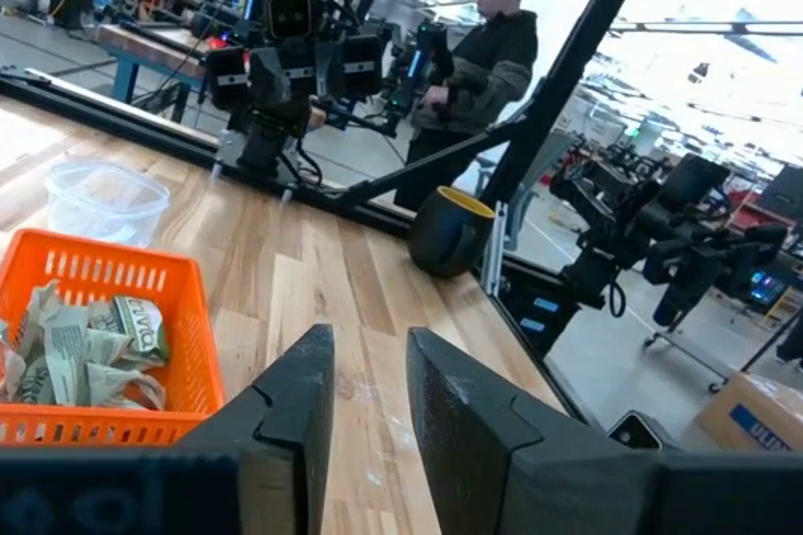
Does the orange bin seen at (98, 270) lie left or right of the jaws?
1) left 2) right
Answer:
1) left
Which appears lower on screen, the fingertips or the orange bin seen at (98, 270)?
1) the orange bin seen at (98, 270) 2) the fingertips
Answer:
2) the fingertips
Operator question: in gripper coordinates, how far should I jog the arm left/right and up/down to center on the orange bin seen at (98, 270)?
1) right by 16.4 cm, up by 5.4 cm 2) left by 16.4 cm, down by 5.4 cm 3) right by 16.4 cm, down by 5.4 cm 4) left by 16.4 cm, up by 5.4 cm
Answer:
2) left by 16.4 cm, down by 5.4 cm
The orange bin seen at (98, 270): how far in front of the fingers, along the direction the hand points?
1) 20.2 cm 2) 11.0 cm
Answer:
1) 20.2 cm
